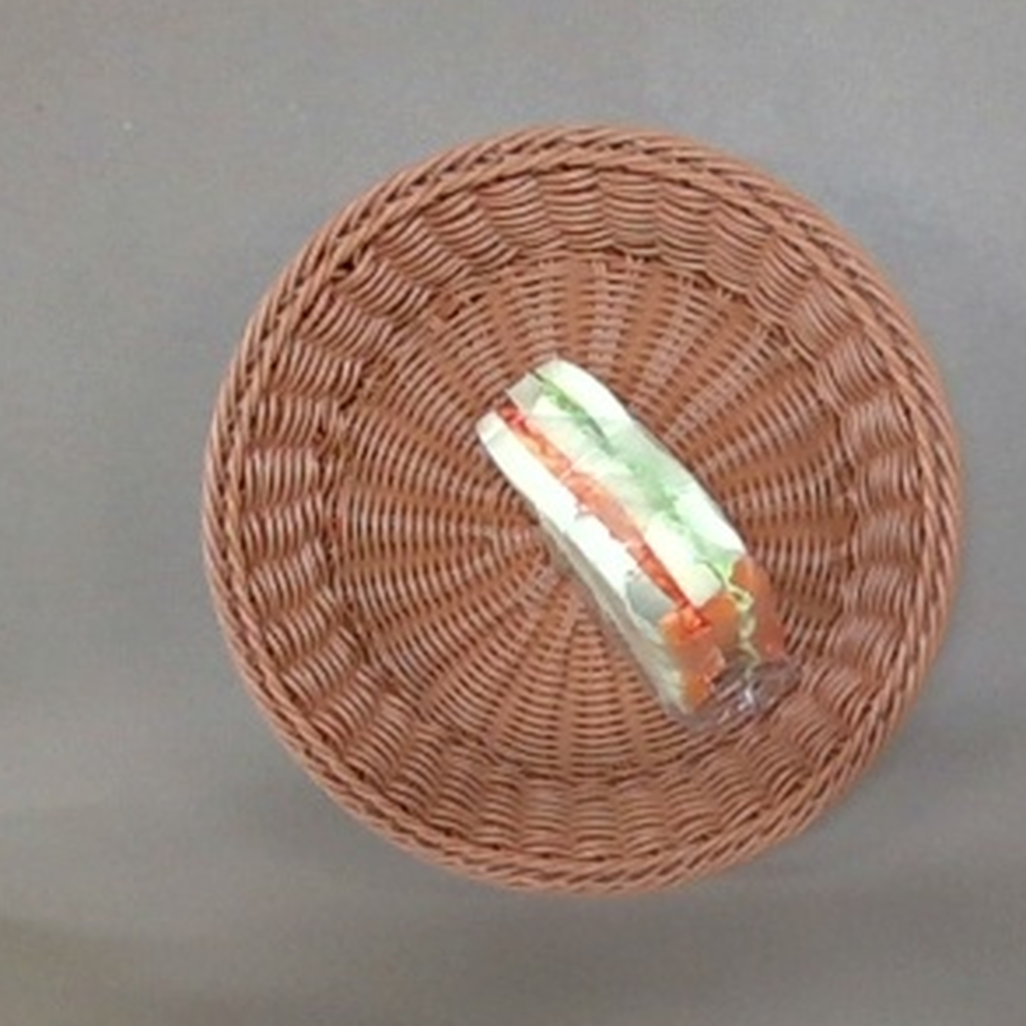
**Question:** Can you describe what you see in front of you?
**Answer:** I am looking down at a round, brown woven basket on a plain grey surface. A wrapped sandwich with white bread and green and red-orange fillings lies inside it. Nothing else is around it.

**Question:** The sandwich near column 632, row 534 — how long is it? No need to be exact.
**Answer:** ~162 millimeters

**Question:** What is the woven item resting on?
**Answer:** A plain grey surface

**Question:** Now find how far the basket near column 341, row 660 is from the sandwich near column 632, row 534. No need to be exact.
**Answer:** ~167 millimeters

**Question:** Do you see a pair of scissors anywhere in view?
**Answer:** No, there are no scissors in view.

